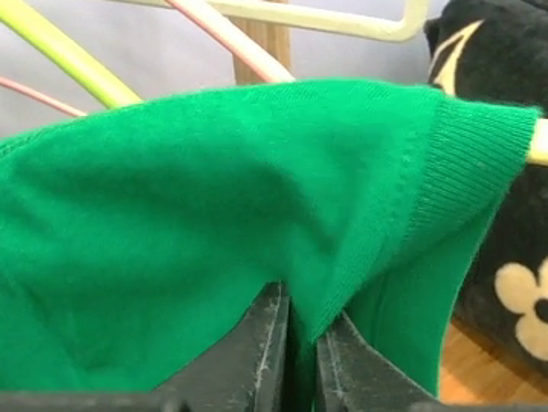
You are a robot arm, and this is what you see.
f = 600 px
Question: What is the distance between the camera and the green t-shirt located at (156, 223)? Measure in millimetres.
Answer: about 141mm

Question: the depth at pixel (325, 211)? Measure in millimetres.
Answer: about 122mm

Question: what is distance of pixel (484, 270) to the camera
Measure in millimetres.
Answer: about 552mm

